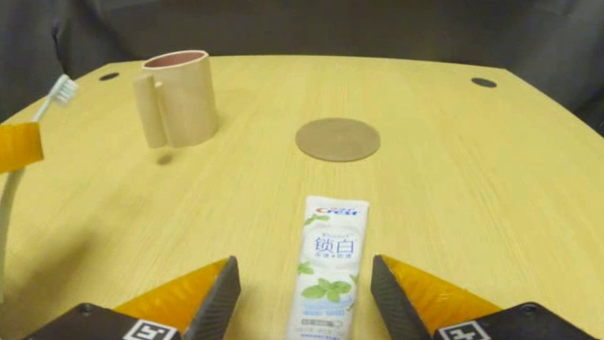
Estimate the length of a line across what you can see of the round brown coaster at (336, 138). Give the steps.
Actual span ≈ 9.4 cm
Opposite edges: (295, 139), (380, 139)
Apparent span = 380 - 295 = 85 px
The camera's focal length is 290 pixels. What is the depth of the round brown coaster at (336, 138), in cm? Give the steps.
Depth = focal length · actual span / apparent span = 290 · 9.4 / 85 = 32.1 cm
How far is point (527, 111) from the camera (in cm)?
38.3
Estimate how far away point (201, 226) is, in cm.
20.6
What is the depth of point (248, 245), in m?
0.19
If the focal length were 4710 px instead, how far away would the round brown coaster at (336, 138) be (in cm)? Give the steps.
Depth = focal length · actual span / apparent span = 4710 · 9.4 / 85 = 520.9 cm
